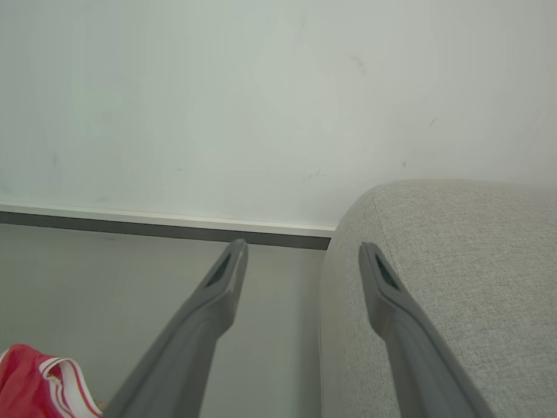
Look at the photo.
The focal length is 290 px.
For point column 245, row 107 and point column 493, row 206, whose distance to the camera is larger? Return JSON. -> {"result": "point column 245, row 107"}
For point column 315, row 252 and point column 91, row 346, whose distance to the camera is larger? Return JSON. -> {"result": "point column 315, row 252"}
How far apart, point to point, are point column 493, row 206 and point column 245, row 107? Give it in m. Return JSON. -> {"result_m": 0.448}
